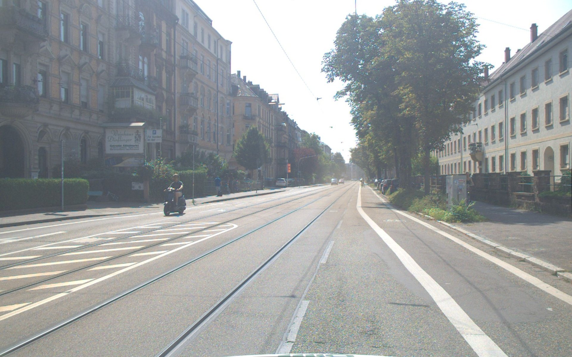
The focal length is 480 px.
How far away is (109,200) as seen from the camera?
2869 centimetres

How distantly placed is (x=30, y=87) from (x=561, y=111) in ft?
109

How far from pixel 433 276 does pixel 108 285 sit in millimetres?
4834

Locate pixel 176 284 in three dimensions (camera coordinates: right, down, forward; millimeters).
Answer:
(-1667, 1518, 7042)

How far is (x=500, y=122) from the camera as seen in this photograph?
152ft

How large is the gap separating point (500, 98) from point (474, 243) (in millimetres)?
39082

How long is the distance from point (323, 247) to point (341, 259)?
4.41ft

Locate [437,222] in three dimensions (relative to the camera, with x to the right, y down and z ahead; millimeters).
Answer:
(5067, 1545, 16595)

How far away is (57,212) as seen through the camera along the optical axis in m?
20.8

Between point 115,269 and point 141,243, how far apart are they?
3330 millimetres

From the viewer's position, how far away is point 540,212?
1888cm

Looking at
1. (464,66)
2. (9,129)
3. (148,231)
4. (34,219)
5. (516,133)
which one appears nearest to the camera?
(148,231)

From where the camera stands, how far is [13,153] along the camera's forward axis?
27757 mm

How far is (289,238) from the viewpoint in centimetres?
1237

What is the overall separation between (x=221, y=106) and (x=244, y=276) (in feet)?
198

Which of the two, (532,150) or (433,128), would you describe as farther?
(532,150)

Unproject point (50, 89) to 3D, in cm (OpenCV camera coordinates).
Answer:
(-1476, -503, 2952)

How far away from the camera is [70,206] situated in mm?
21954

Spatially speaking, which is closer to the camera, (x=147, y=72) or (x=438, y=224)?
(x=438, y=224)

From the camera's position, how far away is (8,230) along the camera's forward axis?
14.8 metres

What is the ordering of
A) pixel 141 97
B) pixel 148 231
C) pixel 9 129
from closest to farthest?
pixel 148 231 → pixel 9 129 → pixel 141 97

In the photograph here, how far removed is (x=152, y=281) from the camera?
7253 millimetres
